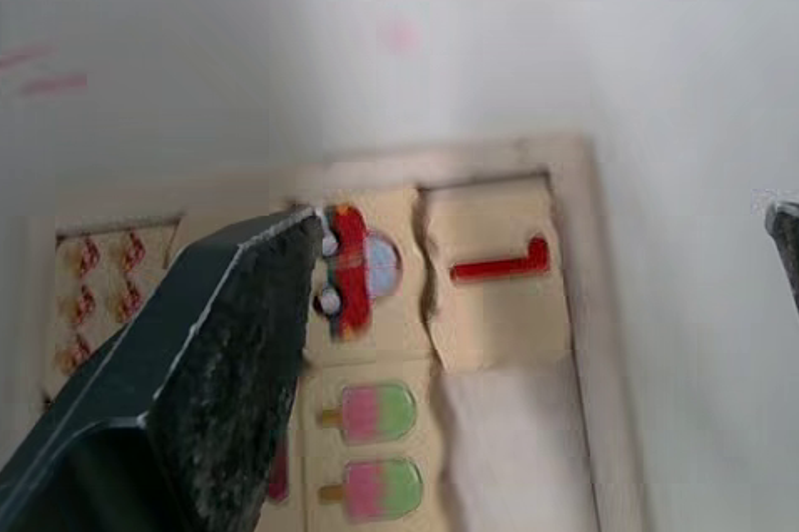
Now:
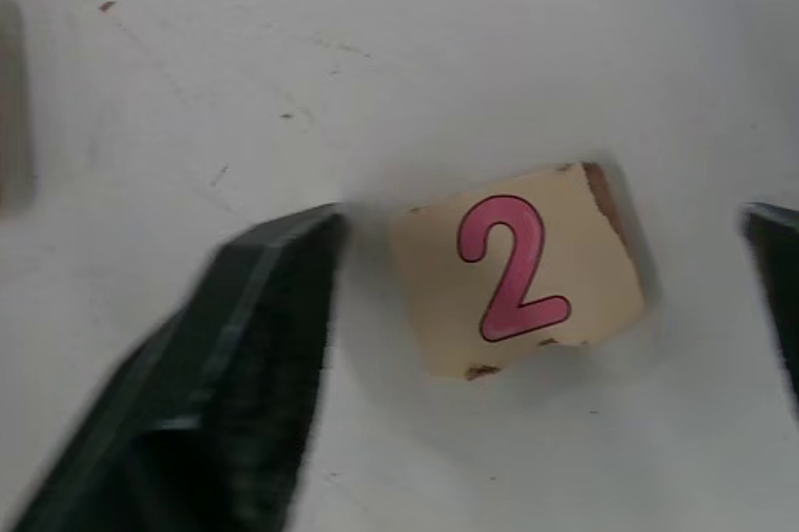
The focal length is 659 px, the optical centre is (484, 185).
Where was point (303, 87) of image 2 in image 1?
out of view
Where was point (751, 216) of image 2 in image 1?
on the gripper
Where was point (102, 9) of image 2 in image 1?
out of view
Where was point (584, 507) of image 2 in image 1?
out of view
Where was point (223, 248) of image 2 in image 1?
on the gripper
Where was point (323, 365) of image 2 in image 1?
on the gripper
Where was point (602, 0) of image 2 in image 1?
out of view
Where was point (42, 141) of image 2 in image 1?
out of view
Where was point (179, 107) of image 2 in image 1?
out of view
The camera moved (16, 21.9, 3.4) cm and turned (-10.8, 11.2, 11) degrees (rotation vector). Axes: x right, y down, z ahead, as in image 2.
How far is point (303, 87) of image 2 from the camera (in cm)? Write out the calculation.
Match in image 1: out of view, so can't triangulate
Depth by eye ≈ 10.3 cm
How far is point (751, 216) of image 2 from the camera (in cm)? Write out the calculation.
Match in image 1: it moves with the camera, so can't triangulate
Depth by eye ≈ 10.2 cm
